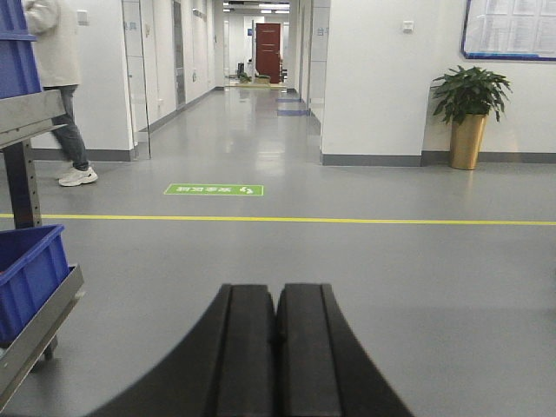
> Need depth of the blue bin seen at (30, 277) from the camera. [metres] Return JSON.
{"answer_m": 1.06}
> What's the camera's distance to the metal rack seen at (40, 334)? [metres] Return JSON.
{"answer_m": 1.05}
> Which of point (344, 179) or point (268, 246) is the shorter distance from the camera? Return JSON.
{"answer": "point (268, 246)"}
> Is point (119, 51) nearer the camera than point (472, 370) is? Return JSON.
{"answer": false}
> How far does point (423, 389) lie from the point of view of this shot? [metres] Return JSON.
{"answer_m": 1.32}
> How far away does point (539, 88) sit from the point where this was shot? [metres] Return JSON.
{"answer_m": 3.94}
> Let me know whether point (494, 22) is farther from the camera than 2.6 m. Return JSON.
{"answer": true}
